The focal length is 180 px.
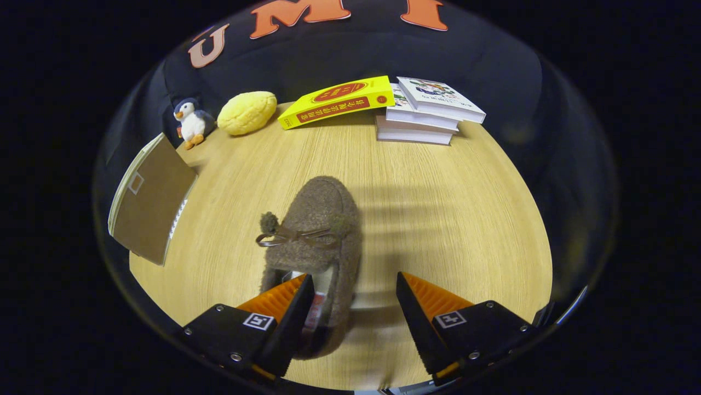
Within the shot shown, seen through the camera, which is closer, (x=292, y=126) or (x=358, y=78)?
(x=292, y=126)

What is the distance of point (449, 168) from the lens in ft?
0.907

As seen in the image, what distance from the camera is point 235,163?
329mm

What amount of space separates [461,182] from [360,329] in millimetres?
286

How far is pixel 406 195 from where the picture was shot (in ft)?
0.824

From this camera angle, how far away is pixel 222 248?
0.219 metres

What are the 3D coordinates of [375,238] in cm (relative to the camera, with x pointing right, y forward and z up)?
(2.6, 22.1, -4.9)

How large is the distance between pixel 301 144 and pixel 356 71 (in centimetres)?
35.5

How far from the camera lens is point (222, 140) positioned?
40.0cm

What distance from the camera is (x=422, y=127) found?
29.8cm

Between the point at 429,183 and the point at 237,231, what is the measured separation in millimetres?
313

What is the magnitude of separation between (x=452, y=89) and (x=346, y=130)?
332mm

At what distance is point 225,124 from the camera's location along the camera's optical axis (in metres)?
0.326

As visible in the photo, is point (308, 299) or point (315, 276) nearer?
point (308, 299)

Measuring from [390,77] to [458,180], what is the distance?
1.410 ft

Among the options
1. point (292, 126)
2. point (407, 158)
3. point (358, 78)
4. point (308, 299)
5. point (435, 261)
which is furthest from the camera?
point (358, 78)

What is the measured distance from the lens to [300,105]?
1.172 ft

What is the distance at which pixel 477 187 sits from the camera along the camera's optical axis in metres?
0.253

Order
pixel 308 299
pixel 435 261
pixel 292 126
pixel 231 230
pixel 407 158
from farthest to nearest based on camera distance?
pixel 292 126
pixel 407 158
pixel 231 230
pixel 435 261
pixel 308 299

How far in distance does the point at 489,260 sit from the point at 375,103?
36.3 centimetres

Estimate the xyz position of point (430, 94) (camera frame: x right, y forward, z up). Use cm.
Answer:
(15.8, 28.5, 26.7)

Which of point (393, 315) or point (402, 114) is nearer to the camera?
point (393, 315)

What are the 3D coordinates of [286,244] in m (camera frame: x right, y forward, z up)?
(-0.060, 0.146, -0.040)
